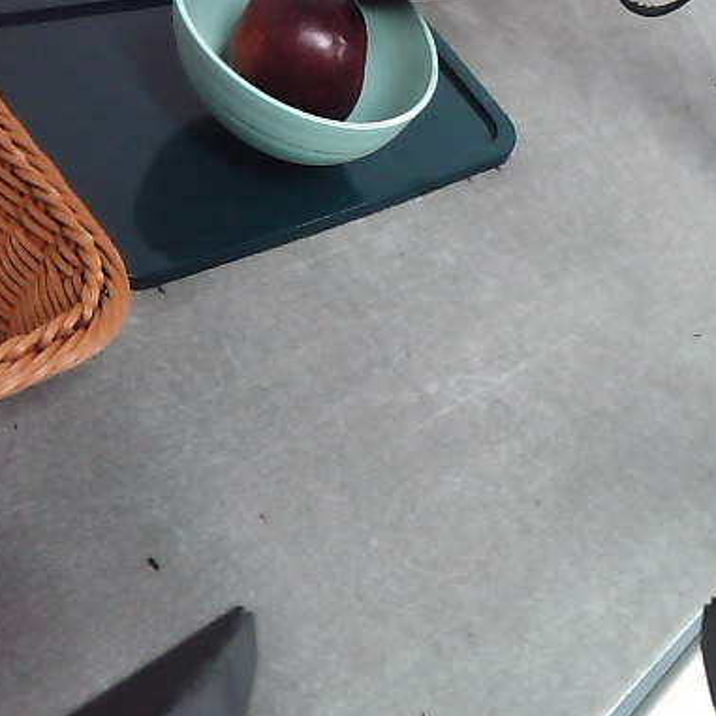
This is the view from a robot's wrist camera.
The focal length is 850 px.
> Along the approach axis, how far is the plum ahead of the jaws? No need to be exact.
12 inches.
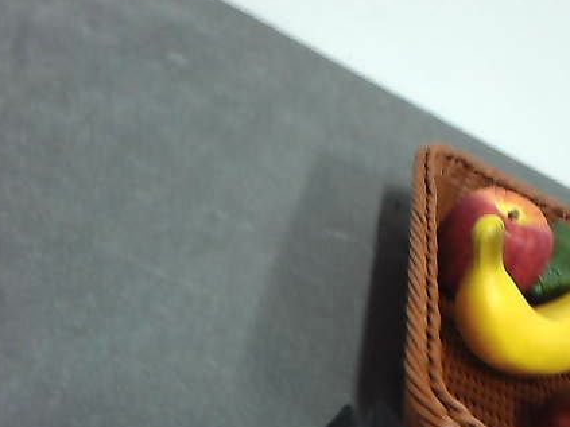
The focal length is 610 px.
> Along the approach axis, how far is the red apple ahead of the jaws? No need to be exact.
10 inches.
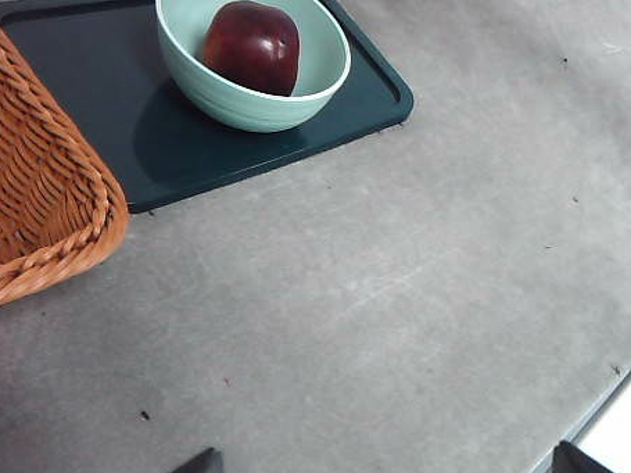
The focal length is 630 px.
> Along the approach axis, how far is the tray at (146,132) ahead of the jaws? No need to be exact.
12 inches.
